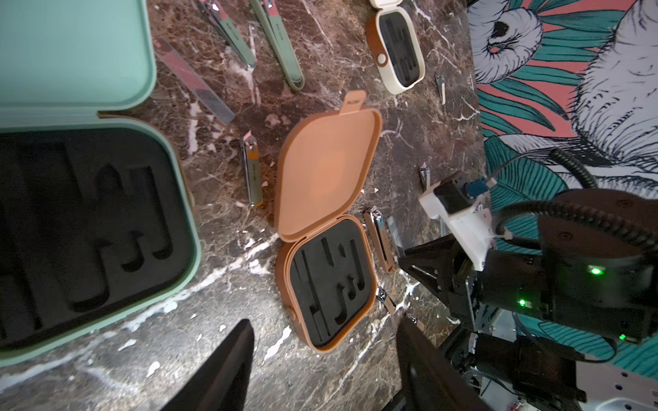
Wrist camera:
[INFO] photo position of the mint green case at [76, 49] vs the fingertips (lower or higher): Higher.
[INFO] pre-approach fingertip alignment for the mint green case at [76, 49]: Left 126 millimetres, then up 99 millimetres.
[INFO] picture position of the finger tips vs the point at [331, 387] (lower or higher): Higher.
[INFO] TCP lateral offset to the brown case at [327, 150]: Right 4 millimetres.
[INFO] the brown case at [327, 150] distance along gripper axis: 108 millimetres.
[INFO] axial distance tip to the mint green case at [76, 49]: 75 millimetres.
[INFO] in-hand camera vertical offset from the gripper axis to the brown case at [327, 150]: Up 40 millimetres.
